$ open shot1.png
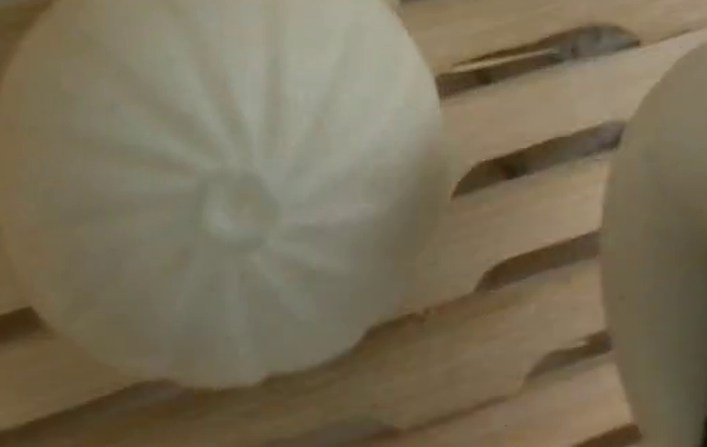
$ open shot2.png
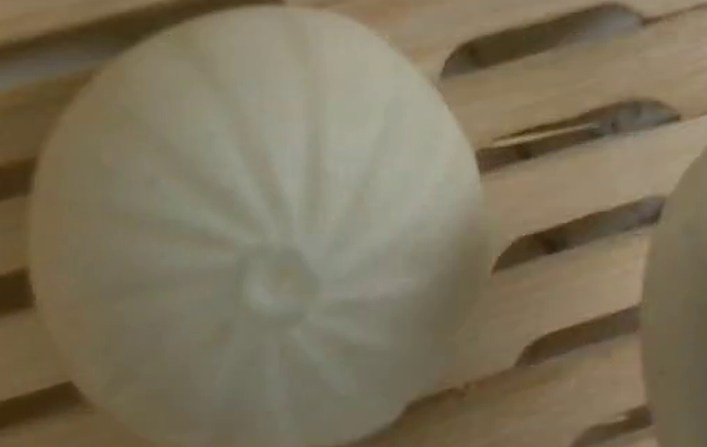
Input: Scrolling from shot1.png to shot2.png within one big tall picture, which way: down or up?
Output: up
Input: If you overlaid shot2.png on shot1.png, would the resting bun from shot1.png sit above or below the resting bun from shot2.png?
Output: above
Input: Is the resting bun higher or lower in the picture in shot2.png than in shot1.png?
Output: lower
